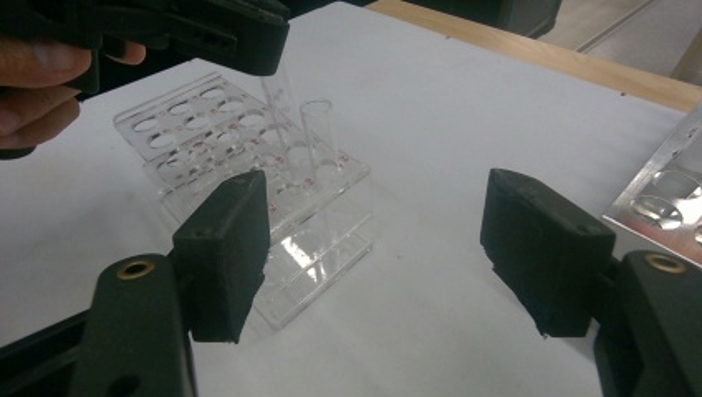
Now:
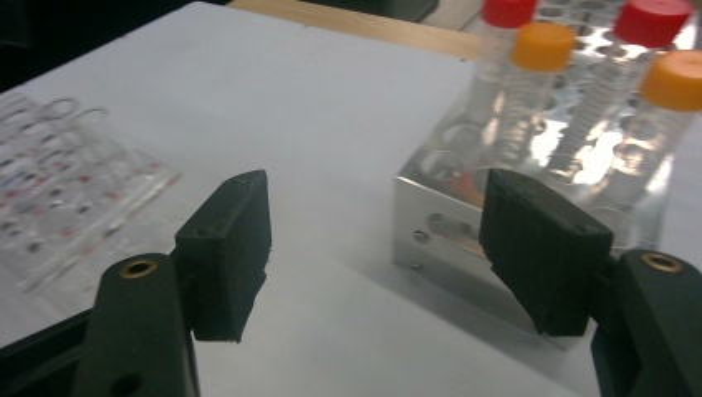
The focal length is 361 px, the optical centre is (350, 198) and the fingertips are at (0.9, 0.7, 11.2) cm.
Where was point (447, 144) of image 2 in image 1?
[654, 189]
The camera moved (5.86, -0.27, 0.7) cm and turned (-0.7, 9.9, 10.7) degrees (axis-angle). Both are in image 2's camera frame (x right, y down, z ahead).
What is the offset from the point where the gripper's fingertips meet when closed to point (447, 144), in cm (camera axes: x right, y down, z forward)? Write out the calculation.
Match in image 1: (654, 189)
Lens distortion: small
With the camera's turn undone = (654, 189) rotated by (0.7, -9.9, -10.7) degrees = (554, 141)
Parallax in x = 554 - 447 = 107 px
Pixels from centre = 554 - 350 = 204 px
Depth = (focal length * move right - pixels from centre * move ahead) / parallax = (361 * 5.86 - 204 * 0.7) / 107 = (2115.46 - 142.8) / 107 = 1972.66 / 107 = 18.4 cm
Right of the camera = (x - centre x) * depth / focal length = (447 - 350) * 18.4 / 361 = 4.9 cm
Down from the camera = (y - centre y) * depth / focal length = (144 - 198) * 18.4 / 361 = -2.8 cm
Offset = (right, down, depth) - fingertips = (4.9, -2.8, 18.4) - (0.9, 0.7, 11.2) = (4.0, -3.5, 7.2) cm
Between the fingers? no
